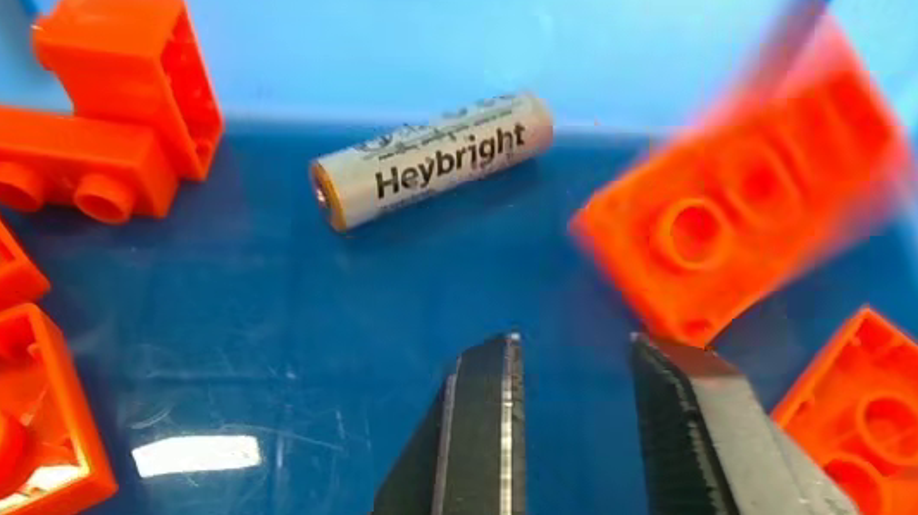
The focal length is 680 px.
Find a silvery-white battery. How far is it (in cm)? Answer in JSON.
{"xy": [409, 164], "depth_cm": 14.4}
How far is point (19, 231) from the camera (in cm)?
13.9
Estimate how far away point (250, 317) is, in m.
0.14
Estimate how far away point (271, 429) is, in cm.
12.7
